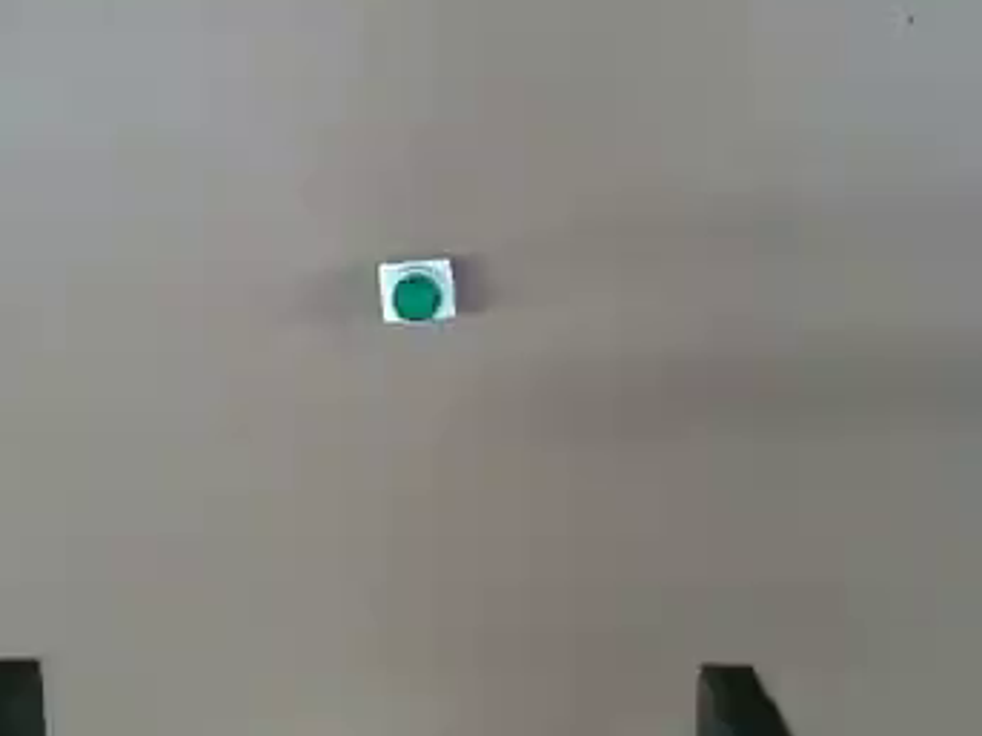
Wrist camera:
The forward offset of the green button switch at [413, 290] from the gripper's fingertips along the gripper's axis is 41 cm.
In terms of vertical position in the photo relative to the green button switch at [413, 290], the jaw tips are further down.
